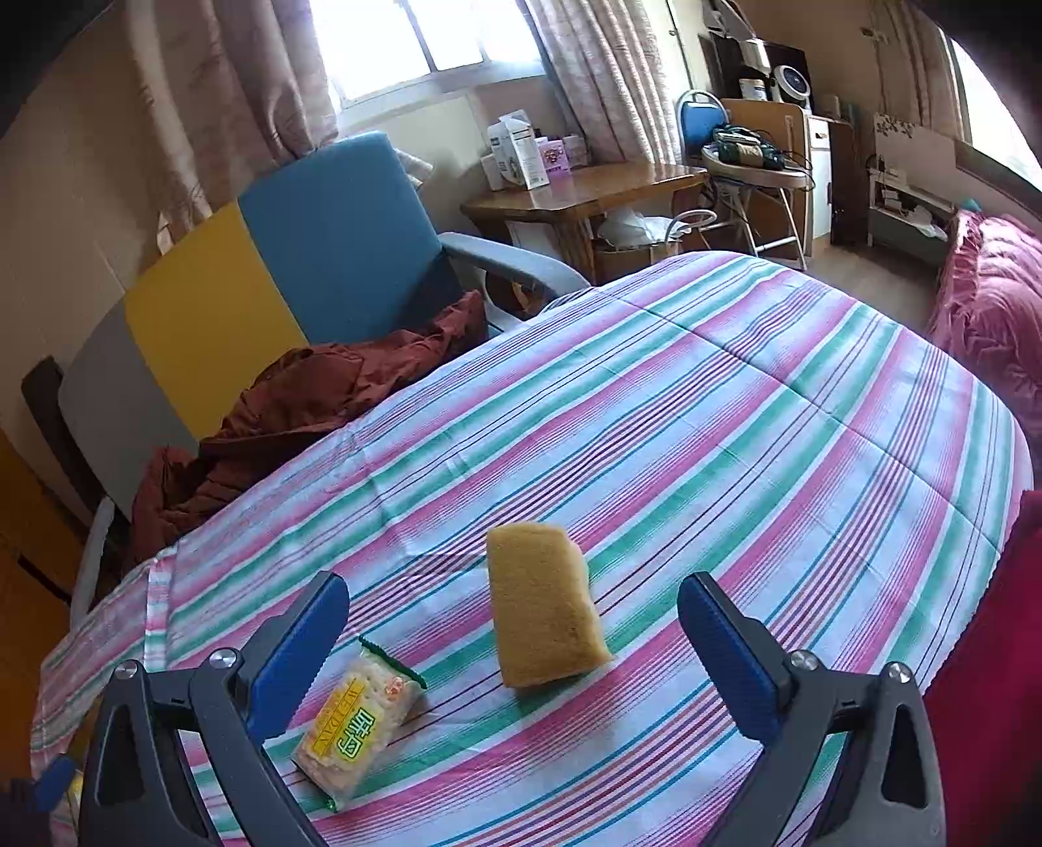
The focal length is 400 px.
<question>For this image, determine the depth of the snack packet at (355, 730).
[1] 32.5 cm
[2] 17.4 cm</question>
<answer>[2]</answer>
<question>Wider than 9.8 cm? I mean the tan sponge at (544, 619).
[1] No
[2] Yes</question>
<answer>[1]</answer>
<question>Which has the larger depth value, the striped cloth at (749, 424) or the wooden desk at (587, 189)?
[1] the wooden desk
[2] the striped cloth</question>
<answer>[1]</answer>
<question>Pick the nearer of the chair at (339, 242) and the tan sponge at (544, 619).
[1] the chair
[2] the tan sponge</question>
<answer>[2]</answer>
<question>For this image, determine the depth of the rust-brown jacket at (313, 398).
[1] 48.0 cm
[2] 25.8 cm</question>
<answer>[1]</answer>
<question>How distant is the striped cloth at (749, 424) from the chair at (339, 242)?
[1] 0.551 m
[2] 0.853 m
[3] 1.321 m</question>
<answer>[2]</answer>
